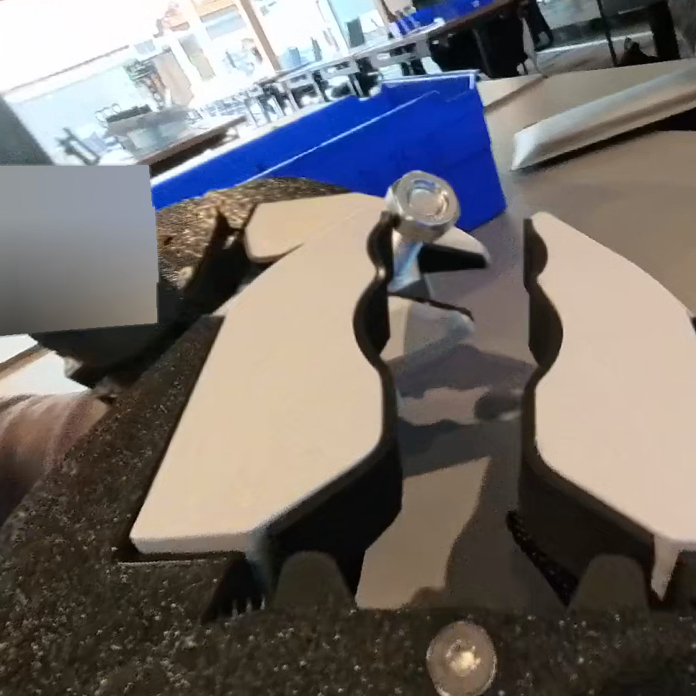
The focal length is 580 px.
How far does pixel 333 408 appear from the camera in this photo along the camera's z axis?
81mm

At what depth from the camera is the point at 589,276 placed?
0.310 ft

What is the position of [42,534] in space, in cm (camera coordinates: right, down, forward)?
(-3.0, 1.9, 7.4)

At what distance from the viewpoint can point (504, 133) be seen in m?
0.584

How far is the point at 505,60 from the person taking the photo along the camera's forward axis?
319.5 centimetres

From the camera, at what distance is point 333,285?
3.99 inches

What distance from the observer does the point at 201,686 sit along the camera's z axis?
55 millimetres

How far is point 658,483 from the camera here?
0.210 ft

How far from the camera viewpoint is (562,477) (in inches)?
2.65

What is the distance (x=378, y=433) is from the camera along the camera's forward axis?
0.076 m

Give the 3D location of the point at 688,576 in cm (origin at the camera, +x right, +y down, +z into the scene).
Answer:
(3.6, 2.3, 5.8)
